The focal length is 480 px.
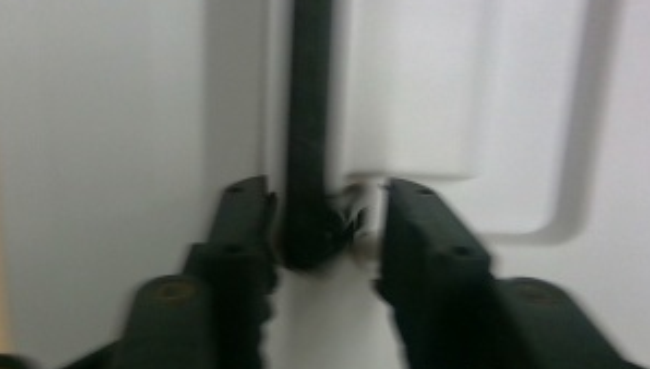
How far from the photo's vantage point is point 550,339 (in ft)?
0.226

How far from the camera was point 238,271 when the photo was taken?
0.270 feet

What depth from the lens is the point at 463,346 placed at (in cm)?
8.4

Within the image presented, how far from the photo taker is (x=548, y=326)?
0.071 meters

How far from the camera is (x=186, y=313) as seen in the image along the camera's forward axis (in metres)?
0.070

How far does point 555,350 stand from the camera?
0.067 m

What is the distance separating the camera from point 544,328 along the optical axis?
0.071 meters
